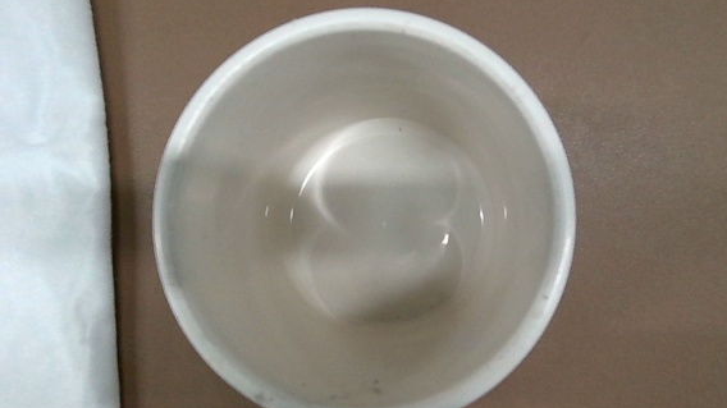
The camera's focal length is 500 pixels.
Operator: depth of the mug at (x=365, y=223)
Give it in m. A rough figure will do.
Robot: It's about 0.19 m away.
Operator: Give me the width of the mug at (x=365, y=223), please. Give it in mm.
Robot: 87 mm
